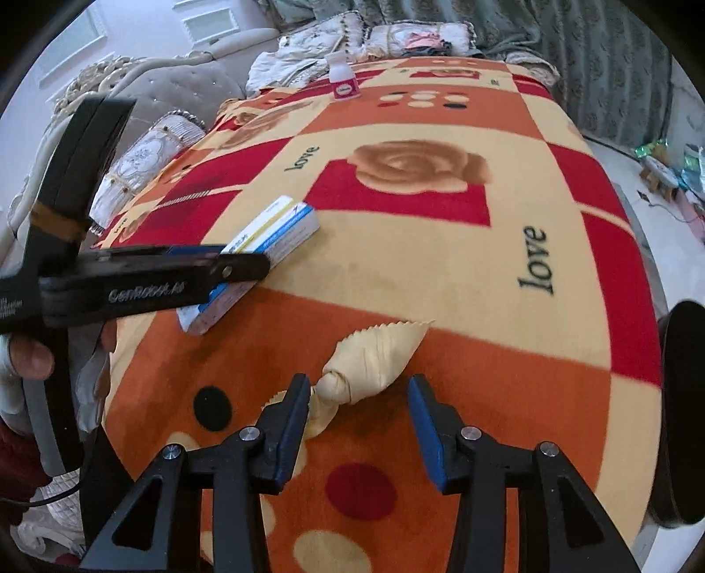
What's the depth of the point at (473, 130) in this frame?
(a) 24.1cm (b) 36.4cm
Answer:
(a)
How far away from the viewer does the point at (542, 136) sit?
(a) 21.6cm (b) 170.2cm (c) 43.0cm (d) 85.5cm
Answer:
(a)
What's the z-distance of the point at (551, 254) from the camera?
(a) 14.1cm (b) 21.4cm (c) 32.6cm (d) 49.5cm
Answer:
(a)
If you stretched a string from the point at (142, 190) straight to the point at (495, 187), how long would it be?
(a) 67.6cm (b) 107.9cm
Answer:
(b)
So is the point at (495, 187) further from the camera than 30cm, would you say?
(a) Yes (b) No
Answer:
(b)
